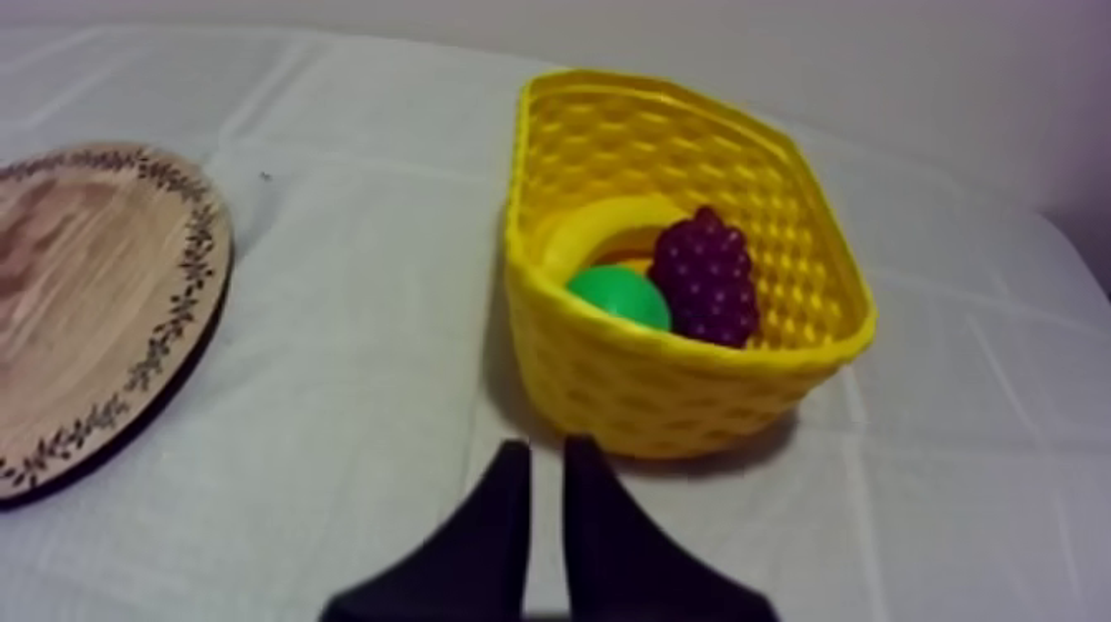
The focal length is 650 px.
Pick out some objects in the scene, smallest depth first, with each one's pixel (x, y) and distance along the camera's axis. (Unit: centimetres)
- round wooden board: [114, 258], 32.4 cm
- green ball: [619, 290], 33.1 cm
- purple grape bunch: [701, 265], 36.4 cm
- yellow banana: [620, 227], 39.2 cm
- yellow plastic basket: [584, 136], 39.6 cm

